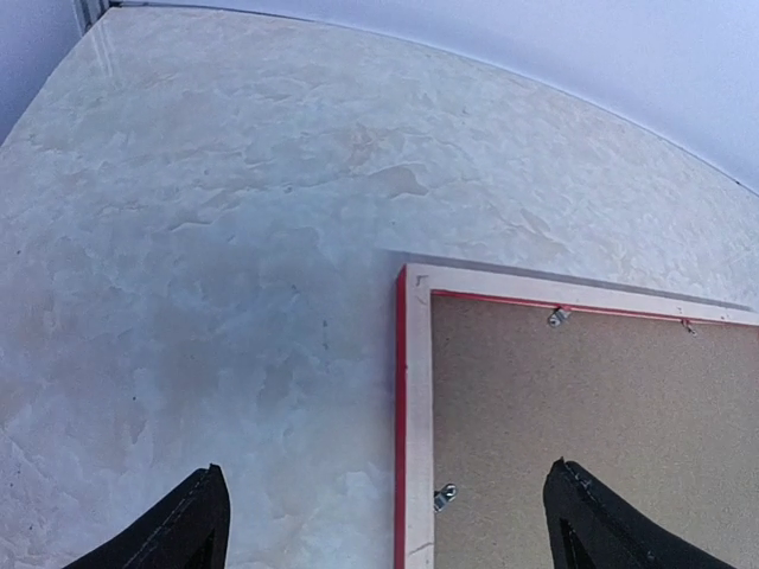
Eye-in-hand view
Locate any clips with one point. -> (445, 494)
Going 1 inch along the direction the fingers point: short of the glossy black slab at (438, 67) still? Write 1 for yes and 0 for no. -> Can't see any glossy black slab
